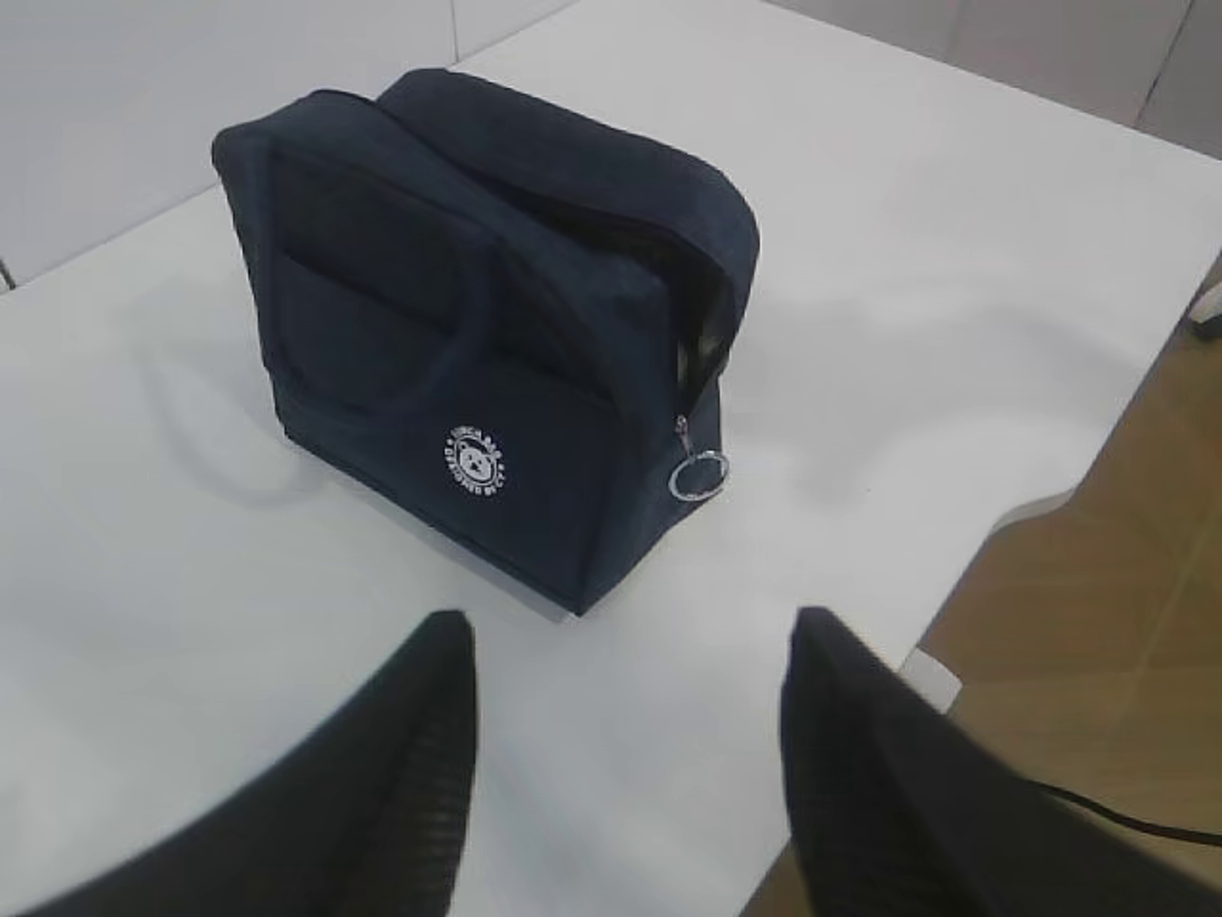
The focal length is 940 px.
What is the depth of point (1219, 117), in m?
1.735
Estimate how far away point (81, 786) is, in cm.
38.7
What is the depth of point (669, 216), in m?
0.373
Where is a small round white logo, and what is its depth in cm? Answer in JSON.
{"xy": [472, 457], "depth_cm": 42.8}
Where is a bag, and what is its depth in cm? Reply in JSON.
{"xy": [503, 281], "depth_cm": 35.6}
